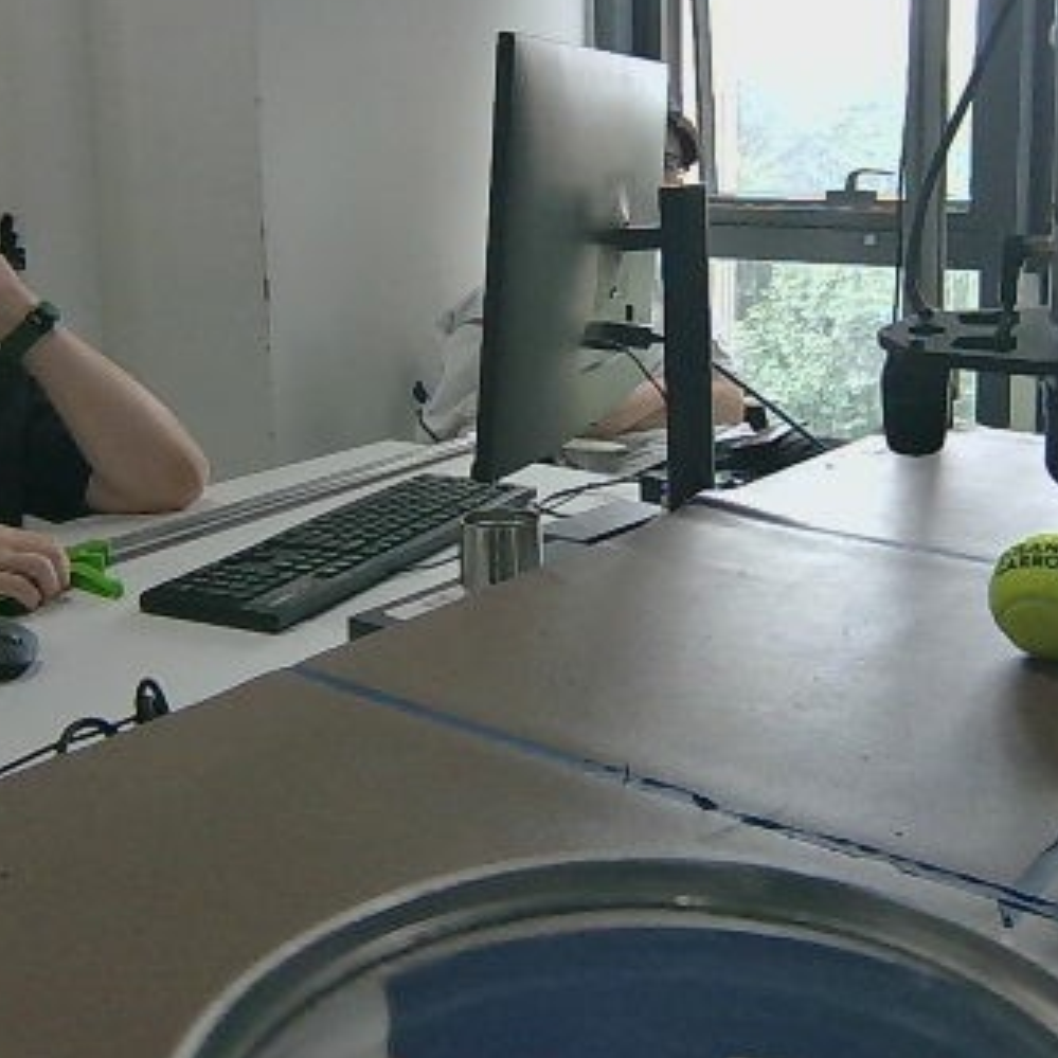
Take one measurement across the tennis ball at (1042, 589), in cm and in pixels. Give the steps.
Real span ~ 6.2 cm
Edges: (1042, 535), (1042, 656)
Span in the image = 656 - 535 = 121 px
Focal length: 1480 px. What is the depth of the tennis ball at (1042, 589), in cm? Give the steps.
Distance = focal length * real span / span in the image = 1480 * 6.2 / 121 = 75.8 cm
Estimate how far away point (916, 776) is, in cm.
64.5
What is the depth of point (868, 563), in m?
0.96
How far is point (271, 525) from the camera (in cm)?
143.3
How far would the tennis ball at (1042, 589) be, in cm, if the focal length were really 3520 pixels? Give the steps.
Distance = focal length * real span / span in the image = 3520 * 6.2 / 121 = 180.4 cm
